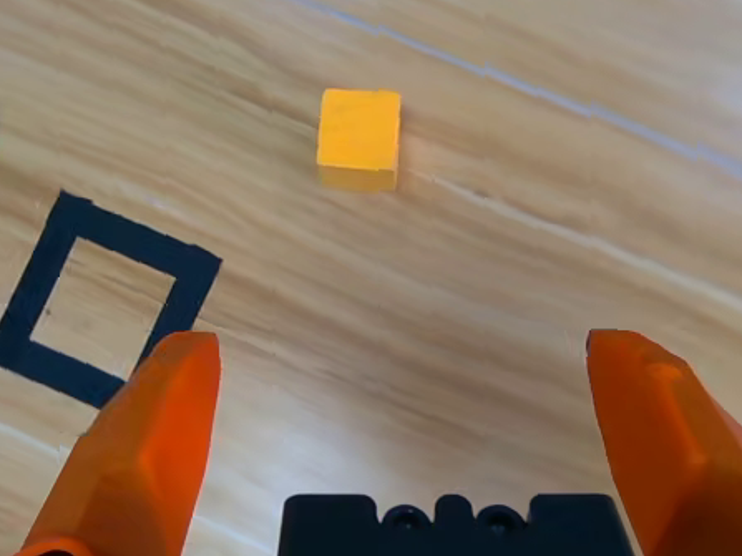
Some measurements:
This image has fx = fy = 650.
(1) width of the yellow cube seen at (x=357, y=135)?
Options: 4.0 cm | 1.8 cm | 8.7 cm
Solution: 4.0 cm
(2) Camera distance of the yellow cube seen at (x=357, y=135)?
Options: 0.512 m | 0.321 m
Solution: 0.321 m
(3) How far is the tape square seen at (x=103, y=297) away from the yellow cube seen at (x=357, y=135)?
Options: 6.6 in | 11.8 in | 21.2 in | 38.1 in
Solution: 6.6 in
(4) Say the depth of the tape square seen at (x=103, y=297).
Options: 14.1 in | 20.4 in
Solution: 14.1 in
